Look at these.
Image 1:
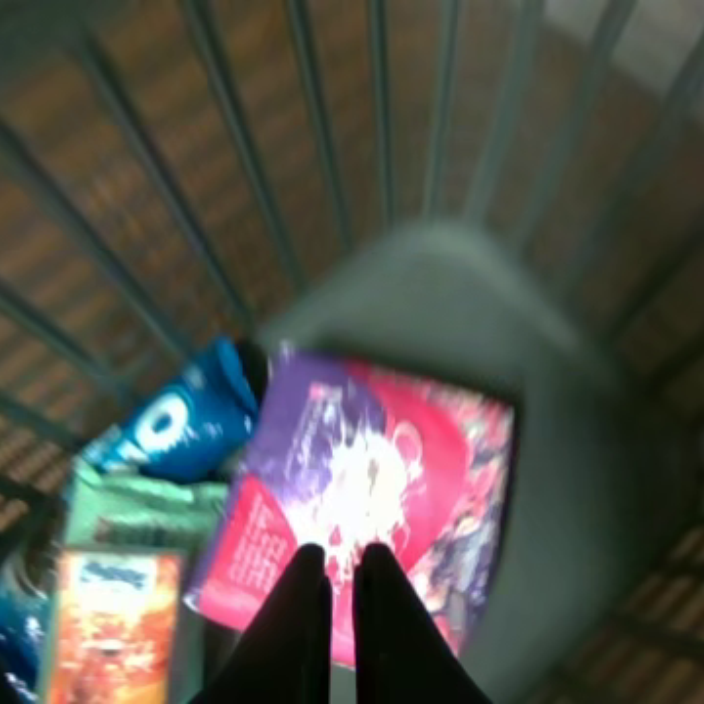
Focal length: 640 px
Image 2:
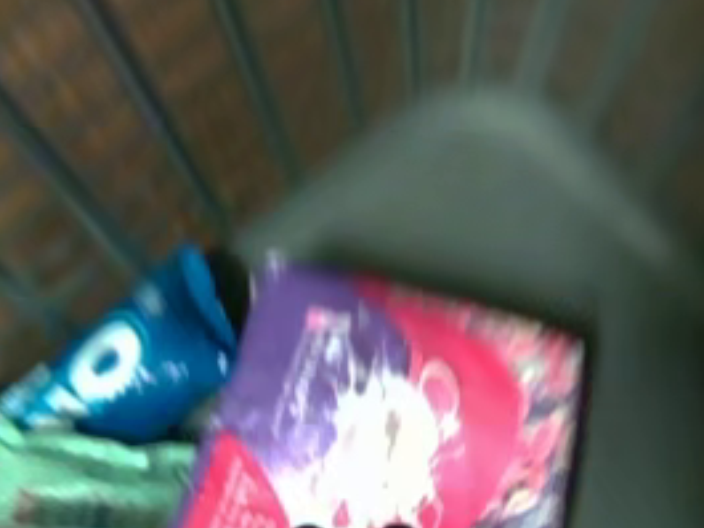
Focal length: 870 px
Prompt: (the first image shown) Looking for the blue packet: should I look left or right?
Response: left

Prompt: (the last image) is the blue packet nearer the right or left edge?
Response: left

